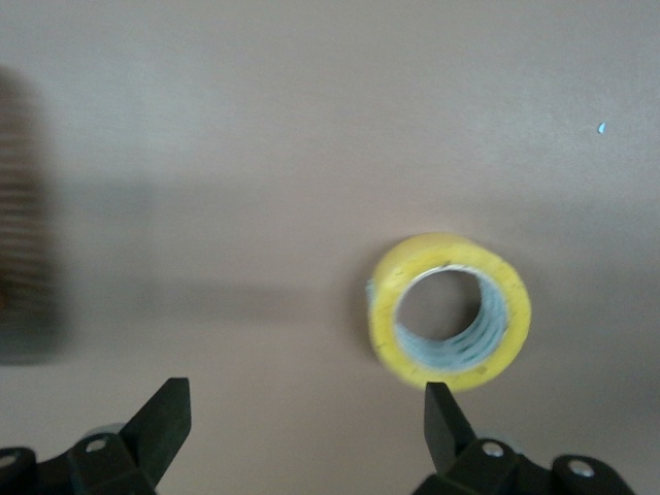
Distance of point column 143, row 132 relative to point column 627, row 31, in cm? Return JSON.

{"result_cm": 35.2}

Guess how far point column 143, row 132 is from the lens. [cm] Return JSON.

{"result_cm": 30.0}

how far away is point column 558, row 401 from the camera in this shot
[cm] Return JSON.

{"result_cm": 33.7}

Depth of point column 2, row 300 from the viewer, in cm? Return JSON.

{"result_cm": 33.2}

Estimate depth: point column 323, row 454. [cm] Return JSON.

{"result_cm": 35.5}

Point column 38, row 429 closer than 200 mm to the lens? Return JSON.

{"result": false}

